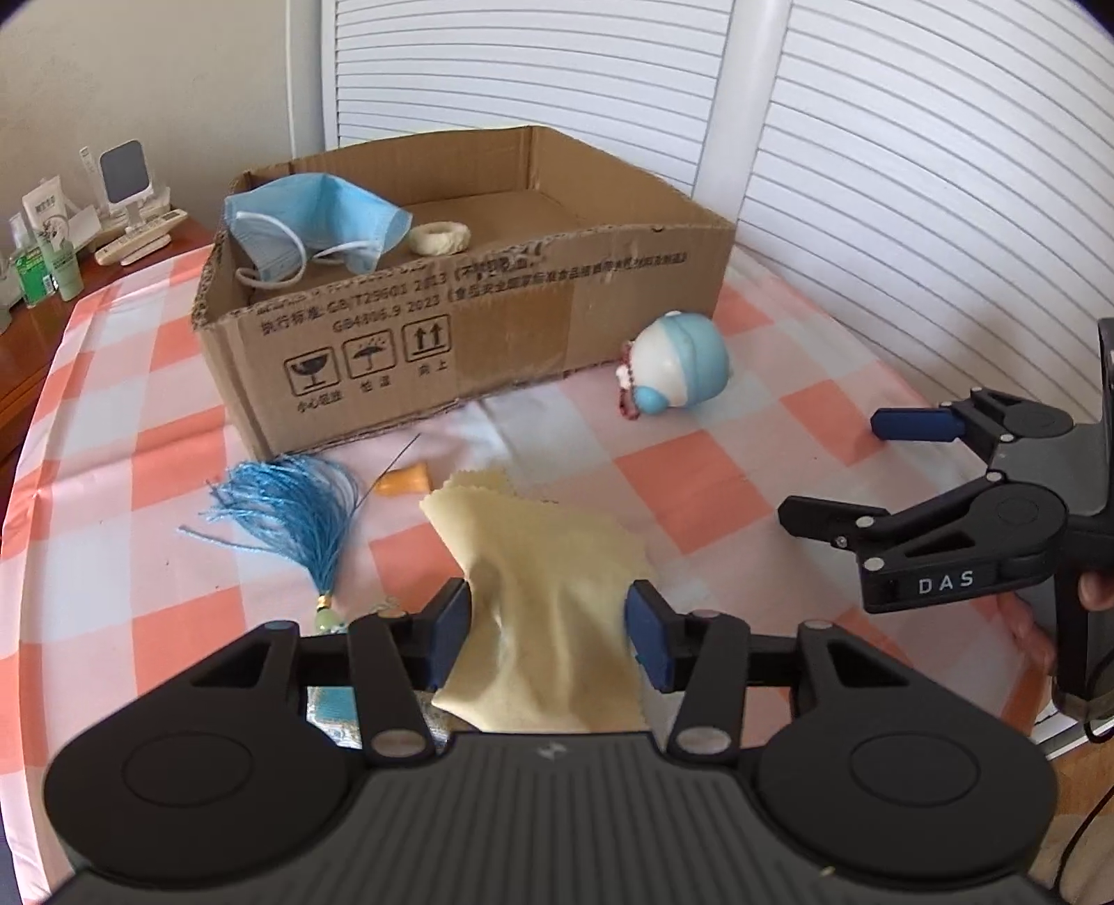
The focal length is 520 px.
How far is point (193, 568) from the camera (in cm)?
17.2
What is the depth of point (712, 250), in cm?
23.6
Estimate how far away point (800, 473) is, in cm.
23.4
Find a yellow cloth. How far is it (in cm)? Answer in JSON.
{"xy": [547, 661], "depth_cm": 13.1}
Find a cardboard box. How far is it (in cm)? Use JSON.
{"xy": [585, 246], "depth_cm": 20.3}
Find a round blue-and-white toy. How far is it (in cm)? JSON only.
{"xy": [679, 363], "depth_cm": 22.6}
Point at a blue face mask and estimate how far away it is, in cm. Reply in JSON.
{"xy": [331, 211], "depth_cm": 27.9}
